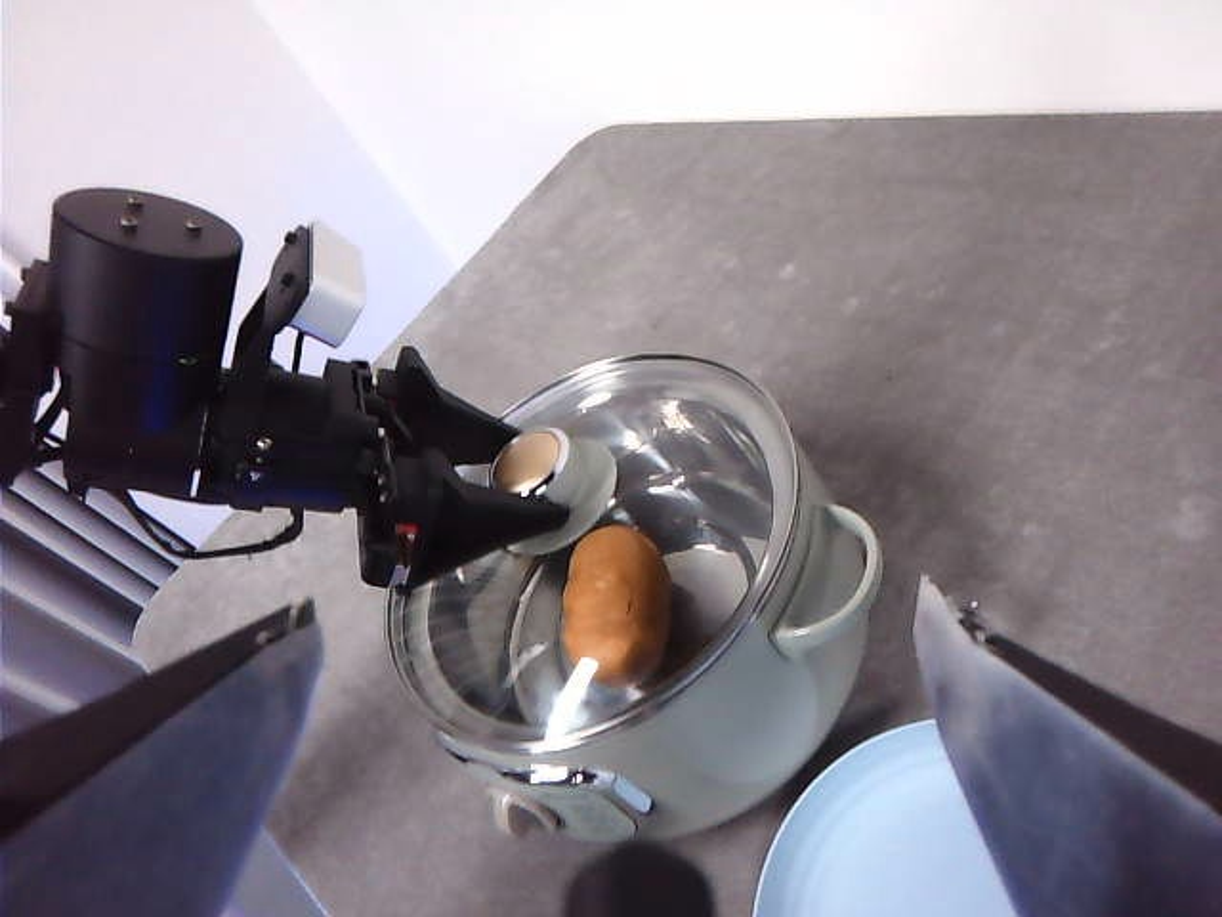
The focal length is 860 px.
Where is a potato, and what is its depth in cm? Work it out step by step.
Location: (617, 591)
Opposite edges: (615, 526), (615, 684)
Apparent span = 684 − 526 = 158 px
True span ≈ 8.8 cm
Depth = focal length × true span / apparent span = 860 × 8.8 / 158 = 47.9 cm
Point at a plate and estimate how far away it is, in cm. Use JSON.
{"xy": [881, 839], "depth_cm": 41.8}
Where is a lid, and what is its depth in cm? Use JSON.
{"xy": [697, 440], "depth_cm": 49.7}
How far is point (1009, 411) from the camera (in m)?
0.54
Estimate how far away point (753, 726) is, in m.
0.40
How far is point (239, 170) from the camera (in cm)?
141.5
